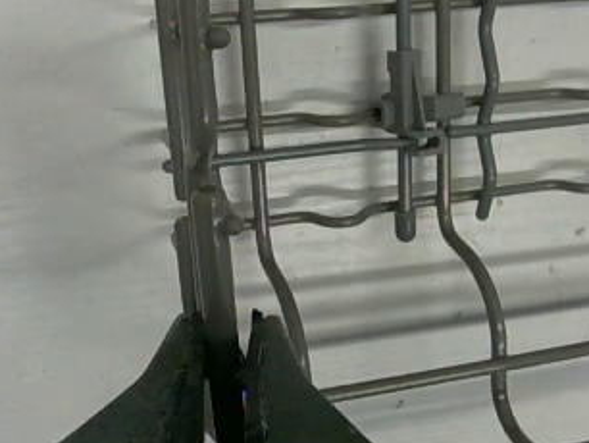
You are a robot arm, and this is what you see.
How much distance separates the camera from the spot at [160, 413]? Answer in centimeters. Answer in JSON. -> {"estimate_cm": 9.4}
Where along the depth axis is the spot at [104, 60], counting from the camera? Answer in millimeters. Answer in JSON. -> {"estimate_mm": 202}
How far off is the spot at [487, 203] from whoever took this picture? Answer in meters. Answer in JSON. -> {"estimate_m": 0.237}
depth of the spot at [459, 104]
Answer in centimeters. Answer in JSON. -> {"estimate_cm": 22.5}
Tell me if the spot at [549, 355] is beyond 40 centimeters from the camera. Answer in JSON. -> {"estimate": false}
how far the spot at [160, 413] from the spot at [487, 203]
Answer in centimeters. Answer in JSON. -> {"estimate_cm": 16.5}
